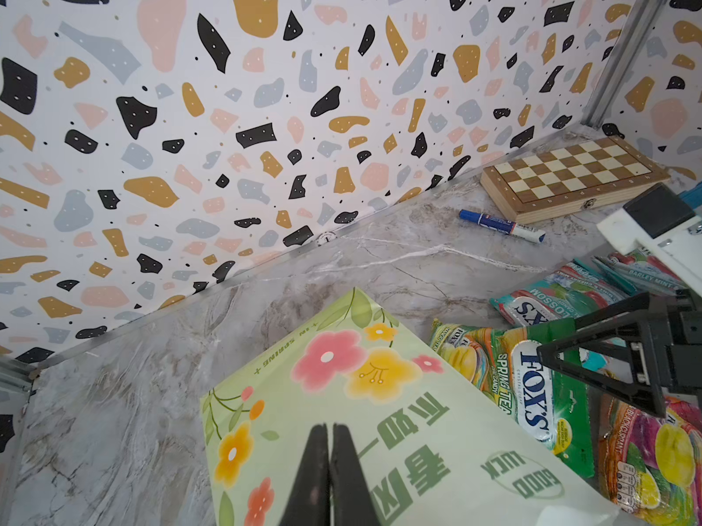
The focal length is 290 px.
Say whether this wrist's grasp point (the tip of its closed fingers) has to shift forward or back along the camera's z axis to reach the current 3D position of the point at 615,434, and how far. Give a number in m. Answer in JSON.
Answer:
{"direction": "forward", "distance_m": 0.212}

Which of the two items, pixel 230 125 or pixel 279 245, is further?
pixel 279 245

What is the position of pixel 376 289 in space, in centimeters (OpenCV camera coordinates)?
(3.9, 4.1, 47.1)

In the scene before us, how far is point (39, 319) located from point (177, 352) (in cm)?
22.1

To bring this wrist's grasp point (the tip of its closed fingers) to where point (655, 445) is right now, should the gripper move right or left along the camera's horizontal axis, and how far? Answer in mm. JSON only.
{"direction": "right", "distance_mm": 295}

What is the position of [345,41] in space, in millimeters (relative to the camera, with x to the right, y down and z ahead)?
(-8, -263, 386)

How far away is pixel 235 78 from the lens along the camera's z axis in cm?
35.6

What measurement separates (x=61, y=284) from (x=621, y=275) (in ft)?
2.58

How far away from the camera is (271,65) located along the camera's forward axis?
0.36 meters

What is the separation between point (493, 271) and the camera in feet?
1.53

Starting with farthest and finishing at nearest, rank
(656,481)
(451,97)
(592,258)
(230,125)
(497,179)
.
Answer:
1. (497,179)
2. (451,97)
3. (592,258)
4. (230,125)
5. (656,481)

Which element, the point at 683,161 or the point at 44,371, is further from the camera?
the point at 683,161

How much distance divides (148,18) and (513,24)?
1.610 ft

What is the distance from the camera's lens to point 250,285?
0.51m

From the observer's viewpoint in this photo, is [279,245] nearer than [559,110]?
Yes

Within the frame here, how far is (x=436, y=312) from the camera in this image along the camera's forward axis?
0.44 m

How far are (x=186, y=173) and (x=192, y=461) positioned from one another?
0.35m

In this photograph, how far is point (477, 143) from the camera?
0.60 m

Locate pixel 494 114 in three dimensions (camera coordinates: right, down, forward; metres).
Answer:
(0.262, -0.255, 0.570)

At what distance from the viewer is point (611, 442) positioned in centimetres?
30.3

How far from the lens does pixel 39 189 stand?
33.2 centimetres

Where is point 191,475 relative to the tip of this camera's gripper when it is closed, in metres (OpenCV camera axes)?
(-0.192, 0.193, 0.251)

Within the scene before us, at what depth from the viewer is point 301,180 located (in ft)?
1.59

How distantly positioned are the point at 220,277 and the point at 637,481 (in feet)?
1.95

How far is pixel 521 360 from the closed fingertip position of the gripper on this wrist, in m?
0.30

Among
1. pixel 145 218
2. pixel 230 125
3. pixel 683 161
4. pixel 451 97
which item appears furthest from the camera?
pixel 683 161

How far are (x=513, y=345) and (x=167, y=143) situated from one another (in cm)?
47.3
